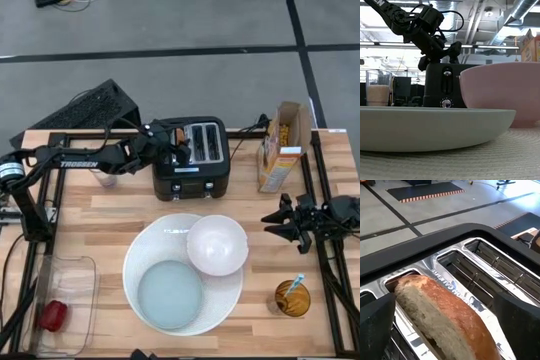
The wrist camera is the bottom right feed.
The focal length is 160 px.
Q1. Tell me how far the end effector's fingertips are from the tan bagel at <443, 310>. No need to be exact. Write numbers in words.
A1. Twelve millimetres.

